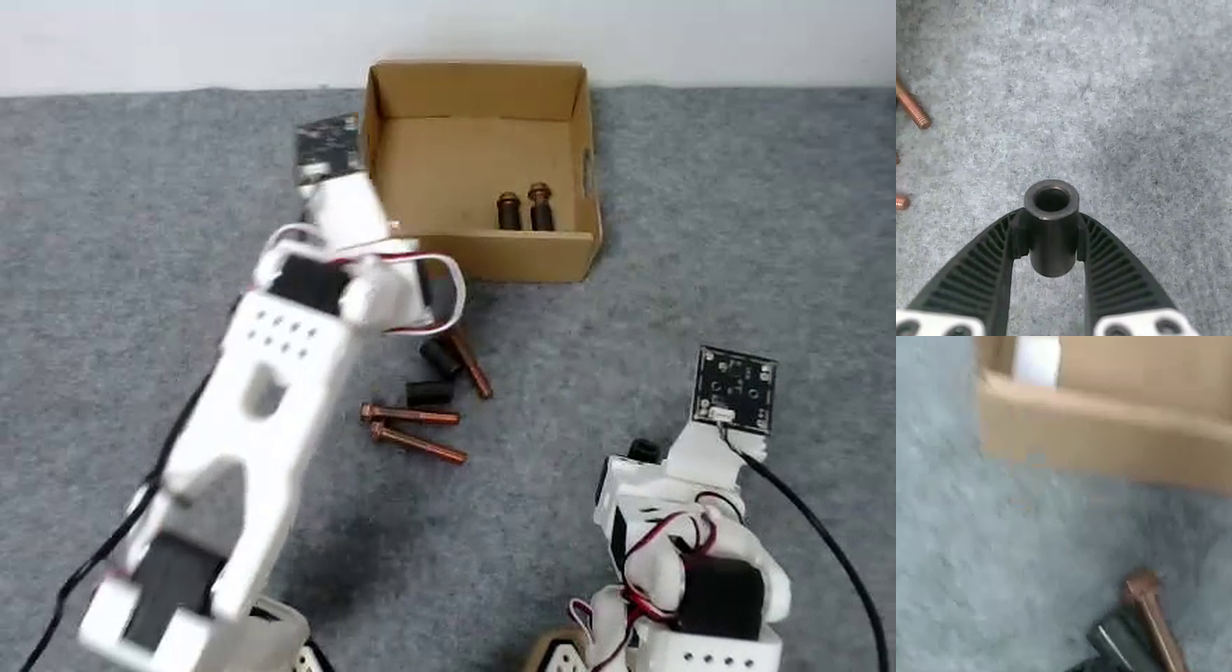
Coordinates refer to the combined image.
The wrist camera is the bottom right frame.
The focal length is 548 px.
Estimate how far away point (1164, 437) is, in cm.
19.0
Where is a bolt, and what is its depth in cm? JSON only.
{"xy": [1158, 636], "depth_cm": 23.4}
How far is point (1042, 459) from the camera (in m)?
0.227
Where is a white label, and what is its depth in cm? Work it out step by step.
Position in the image: (1036, 356)
Edge pixels: (1015, 354), (1060, 360)
Span in pixels = sqrt((1060 - 1015)^2 + (360 - 354)^2) = 45 px
Real span ≈ 1.9 cm
Distance = focal length * real span / span in pixels = 548 * 1.9 / 45 = 23.1 cm
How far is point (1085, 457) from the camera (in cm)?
21.9
